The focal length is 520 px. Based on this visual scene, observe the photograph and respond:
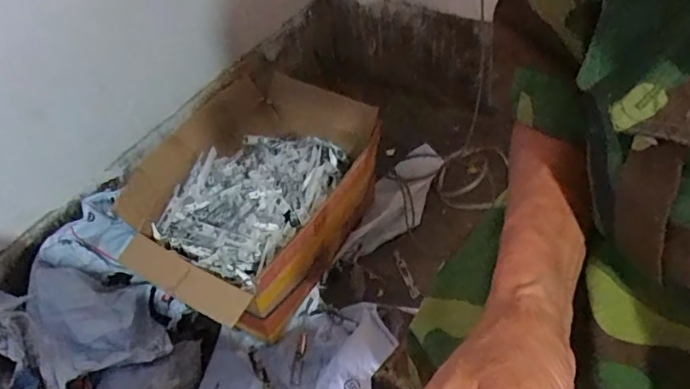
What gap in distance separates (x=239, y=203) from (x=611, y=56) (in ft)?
2.717

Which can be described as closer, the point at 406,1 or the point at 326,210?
the point at 326,210

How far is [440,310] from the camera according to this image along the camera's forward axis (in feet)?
1.380

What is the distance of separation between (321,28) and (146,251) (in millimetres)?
700

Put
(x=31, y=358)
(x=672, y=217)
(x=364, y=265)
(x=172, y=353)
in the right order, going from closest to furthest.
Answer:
(x=672, y=217), (x=31, y=358), (x=172, y=353), (x=364, y=265)

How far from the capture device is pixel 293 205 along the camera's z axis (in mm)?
1023

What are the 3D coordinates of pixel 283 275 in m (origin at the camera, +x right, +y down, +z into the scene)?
(-0.108, 0.141, 0.907)

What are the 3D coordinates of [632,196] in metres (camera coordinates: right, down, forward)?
(0.143, 0.001, 0.257)

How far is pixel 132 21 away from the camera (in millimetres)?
927

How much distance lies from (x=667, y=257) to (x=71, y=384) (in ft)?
2.939

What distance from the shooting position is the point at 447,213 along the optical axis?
3.931 ft

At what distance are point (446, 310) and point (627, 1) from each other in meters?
0.256

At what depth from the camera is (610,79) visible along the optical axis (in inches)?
10.13

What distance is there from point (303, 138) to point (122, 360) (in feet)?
1.847

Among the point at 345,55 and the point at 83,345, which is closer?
the point at 83,345

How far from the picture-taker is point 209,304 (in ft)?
2.878

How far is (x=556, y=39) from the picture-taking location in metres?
0.375

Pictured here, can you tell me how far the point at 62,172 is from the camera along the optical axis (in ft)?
4.333

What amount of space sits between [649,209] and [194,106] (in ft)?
3.227

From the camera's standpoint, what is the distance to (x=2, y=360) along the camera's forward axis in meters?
0.772

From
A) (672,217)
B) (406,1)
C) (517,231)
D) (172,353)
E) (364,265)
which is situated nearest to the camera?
(672,217)

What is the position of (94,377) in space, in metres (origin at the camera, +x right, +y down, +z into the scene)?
(-0.429, 0.314, 0.888)
